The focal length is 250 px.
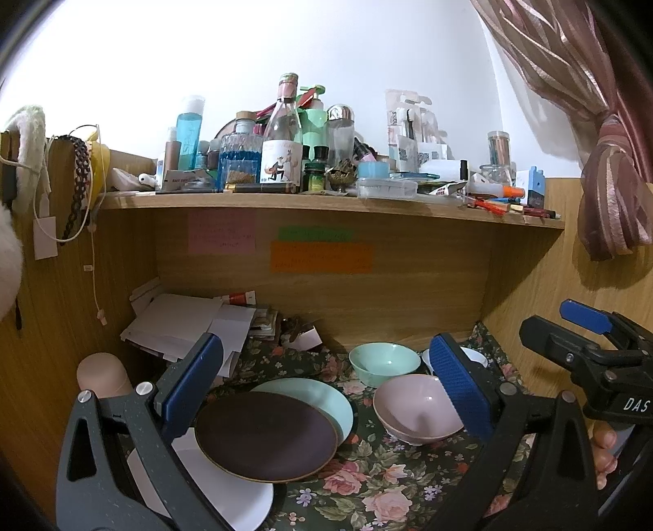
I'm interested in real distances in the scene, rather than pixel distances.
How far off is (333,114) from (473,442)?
0.56 meters

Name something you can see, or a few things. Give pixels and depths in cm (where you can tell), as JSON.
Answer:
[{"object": "pink bowl", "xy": [412, 412], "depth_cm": 35.2}, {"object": "mint bowl", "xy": [384, 362], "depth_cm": 51.2}, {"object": "beige cylinder", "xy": [101, 373]}, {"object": "white plate", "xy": [229, 486]}, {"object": "light blue plate", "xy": [327, 403], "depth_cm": 38.5}, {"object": "curtain", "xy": [612, 183]}]

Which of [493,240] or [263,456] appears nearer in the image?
[263,456]

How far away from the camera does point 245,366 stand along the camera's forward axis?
374 mm

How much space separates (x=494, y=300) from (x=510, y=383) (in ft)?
1.87

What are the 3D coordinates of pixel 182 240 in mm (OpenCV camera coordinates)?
(-299, -47, 455)

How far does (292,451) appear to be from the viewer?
10.43 inches

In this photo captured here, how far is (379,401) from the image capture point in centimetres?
34.5

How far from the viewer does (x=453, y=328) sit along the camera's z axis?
569mm

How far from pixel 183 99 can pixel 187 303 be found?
36.4 centimetres

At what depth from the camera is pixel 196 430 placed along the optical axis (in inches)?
9.69

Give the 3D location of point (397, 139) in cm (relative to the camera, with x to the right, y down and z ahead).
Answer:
(12.1, -21.2, 38.0)

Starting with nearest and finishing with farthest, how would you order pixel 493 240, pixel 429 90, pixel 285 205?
pixel 285 205
pixel 429 90
pixel 493 240

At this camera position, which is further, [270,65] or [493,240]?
[493,240]

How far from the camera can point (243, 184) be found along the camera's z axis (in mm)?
261

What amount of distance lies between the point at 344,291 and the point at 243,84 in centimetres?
49.5

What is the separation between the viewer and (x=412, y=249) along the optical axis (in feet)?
1.68

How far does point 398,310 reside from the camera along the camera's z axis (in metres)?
0.54
